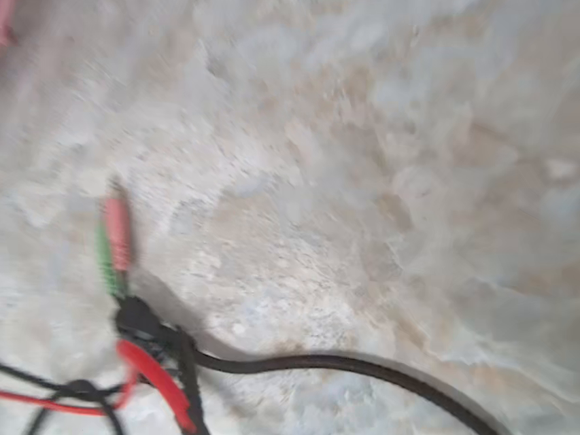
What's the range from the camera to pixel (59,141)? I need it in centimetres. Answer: roughly 24.5 centimetres
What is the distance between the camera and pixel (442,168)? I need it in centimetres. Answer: roughly 17.1 centimetres
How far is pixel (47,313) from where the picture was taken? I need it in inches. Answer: roughly 8.9 inches
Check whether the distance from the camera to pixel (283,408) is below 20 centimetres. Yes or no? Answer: yes
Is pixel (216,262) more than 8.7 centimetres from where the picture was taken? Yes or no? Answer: yes
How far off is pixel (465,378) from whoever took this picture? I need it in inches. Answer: roughly 6.1 inches
